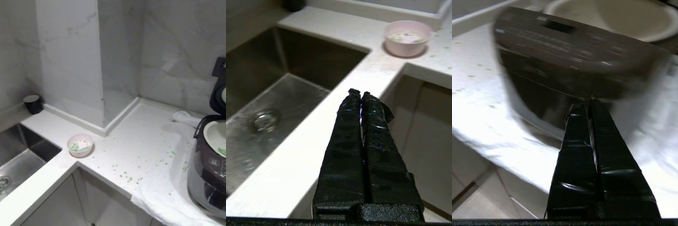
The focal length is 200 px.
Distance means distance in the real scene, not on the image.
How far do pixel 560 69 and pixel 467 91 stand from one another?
1.095 ft

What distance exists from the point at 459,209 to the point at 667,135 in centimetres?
117.9

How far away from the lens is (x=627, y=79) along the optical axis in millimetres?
205

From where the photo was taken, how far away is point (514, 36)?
0.242 m

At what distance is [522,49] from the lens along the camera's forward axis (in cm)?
23.0

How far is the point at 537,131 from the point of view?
14.92 inches

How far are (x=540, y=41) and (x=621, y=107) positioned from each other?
4.66 inches

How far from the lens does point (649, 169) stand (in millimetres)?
305

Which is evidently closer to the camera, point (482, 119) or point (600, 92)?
point (600, 92)

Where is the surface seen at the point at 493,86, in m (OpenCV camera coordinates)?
(-0.165, -0.061, 0.480)

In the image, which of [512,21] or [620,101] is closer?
[620,101]

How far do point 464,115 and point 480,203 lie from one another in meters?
0.909

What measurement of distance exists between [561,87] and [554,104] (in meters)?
0.035

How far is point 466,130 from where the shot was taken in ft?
1.270

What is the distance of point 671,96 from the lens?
40.9 cm

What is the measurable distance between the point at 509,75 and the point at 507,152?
5.64 inches

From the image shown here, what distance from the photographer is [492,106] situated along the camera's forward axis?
0.433 metres

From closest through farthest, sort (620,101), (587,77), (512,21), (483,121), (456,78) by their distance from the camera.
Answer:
(587,77) → (620,101) → (512,21) → (483,121) → (456,78)

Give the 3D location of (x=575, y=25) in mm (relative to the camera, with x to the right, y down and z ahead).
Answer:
(13, -105, 242)

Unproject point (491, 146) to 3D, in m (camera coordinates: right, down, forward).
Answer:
(-0.127, 0.060, 0.361)

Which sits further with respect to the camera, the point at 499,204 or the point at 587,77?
the point at 499,204

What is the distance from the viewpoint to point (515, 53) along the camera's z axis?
23.5 cm

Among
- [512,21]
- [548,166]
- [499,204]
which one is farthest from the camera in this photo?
[499,204]
